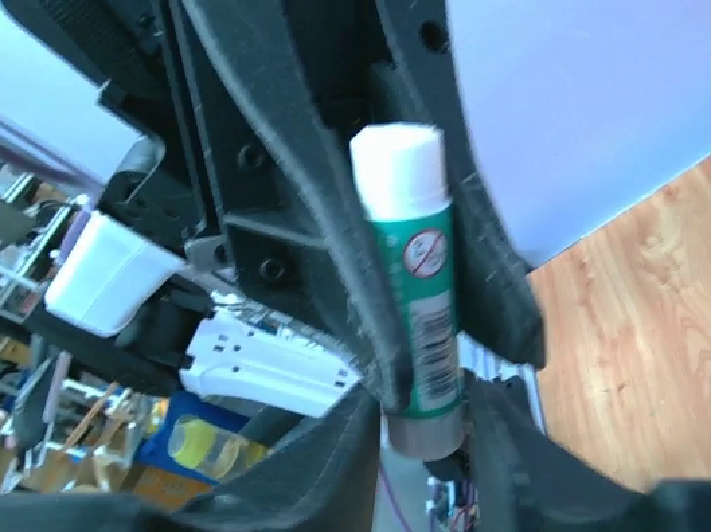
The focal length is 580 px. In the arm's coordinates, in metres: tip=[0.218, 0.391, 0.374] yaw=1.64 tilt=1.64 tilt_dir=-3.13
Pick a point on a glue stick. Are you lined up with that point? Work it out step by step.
Glue stick: at (425, 309)
Where the gripper would land if lowered straight down: (404, 388)
Error right in the image ≈ 0.029 m
Error up in the image ≈ -0.008 m (measured parallel to the ground, though from here the point appears above the landing spot)
Image right, in the arm's axes = (cos(yaw), sin(yaw)) = (cos(1.64), sin(1.64)) = (-0.069, 0.998)
Image up, in the arm's axes = (-sin(yaw), cos(yaw)) = (-0.998, -0.069)
Move = error right × image right + error up × image up = 0.029 × (-0.069, 0.998) + (-0.008) × (-0.998, -0.069) = (0.006, 0.029) m
Goal = tip + move = (0.218, 0.391) + (0.006, 0.029) = (0.224, 0.420) m
Distance to move = √(0.006² + 0.029²) = 0.030 m
Lined up (within 0.02 m)? 0.030 ≥ 0.02, so no
